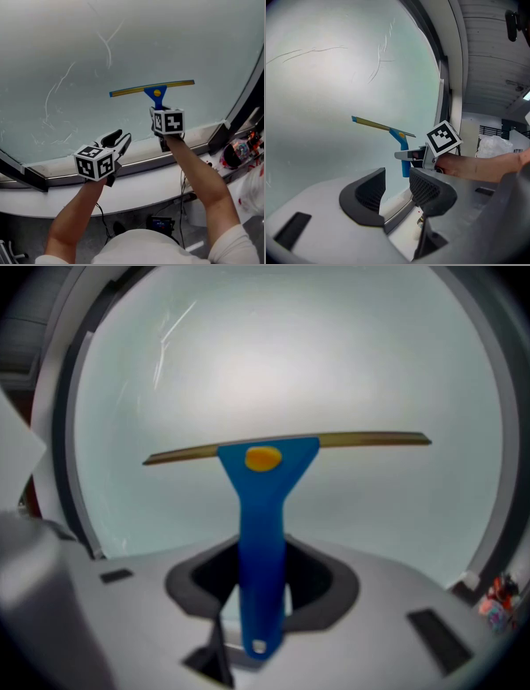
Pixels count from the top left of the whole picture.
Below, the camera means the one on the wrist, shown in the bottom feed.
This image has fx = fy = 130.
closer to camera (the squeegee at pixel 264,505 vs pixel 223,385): squeegee at pixel 264,505
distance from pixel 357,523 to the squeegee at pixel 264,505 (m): 0.119
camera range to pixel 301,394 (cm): 11.1
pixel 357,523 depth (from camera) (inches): 5.1
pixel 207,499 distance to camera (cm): 15.4
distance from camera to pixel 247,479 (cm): 9.7
